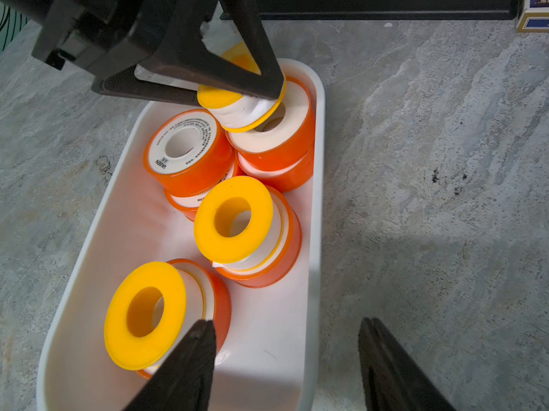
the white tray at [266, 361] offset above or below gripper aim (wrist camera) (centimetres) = 9.0 down
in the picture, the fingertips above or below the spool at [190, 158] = below
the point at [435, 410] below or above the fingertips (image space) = below
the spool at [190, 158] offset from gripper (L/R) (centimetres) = 7.2 left
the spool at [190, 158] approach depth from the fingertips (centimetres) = 12.7
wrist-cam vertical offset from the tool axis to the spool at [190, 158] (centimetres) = 1.1 up
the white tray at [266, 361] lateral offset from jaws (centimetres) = 1.1 left
